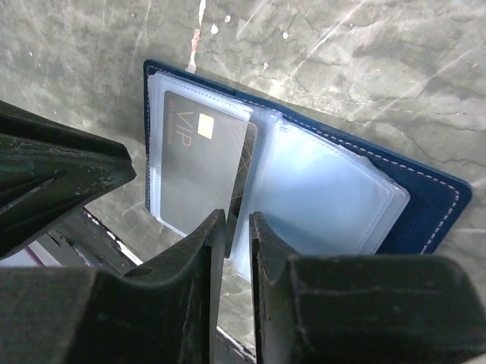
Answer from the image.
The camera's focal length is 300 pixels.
How far left or right of the fingertips is the card holder at pixel 441,196? In metres, please. A rough figure will do.

Close to 0.07 meters to the right.

Tell me whether the black VIP credit card is left or right of the end effector.

Left for the black VIP credit card.

